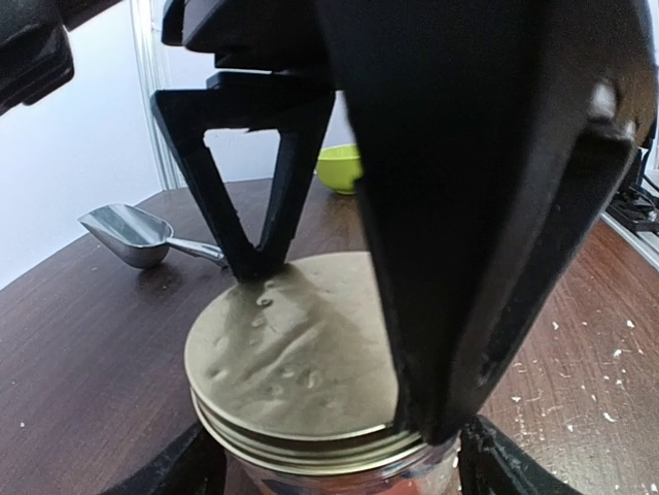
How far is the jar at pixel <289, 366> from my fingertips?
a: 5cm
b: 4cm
b
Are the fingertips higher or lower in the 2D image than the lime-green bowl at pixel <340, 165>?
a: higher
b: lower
b
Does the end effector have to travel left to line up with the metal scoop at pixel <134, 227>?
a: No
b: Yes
b
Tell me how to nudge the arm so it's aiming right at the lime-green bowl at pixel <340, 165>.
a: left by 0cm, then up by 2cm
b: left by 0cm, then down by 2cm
a
